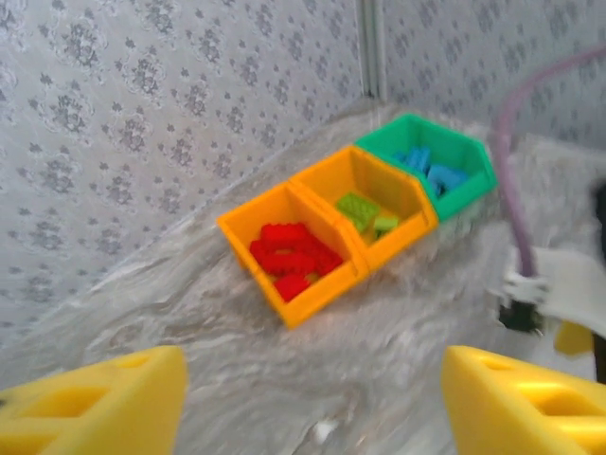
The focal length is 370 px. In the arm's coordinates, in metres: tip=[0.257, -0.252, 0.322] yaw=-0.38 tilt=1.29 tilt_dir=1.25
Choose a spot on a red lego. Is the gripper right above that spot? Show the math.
Red lego: pixel (291, 284)
Going straight down, the gripper lands: below the image
Gap right in the image ≈ -0.077 m
Gap up in the image ≈ 0.250 m
Image right, in the arm's axes = (cos(yaw), sin(yaw)) = (cos(-0.38), sin(-0.38)) = (0.929, -0.371)
Image up, in the arm's axes = (-sin(yaw), cos(yaw)) = (0.371, 0.929)
Move = gap right × image right + gap up × image up = -0.077 × (0.929, -0.371) + 0.250 × (0.371, 0.929) = (0.021, 0.261) m
Goal = tip + move = (0.257, -0.252) + (0.021, 0.261) = (0.278, 0.009) m
Distance to move = √(0.021² + 0.261²) = 0.262 m
Lined up (within 0.02 m)? 0.262 ≥ 0.02, so no
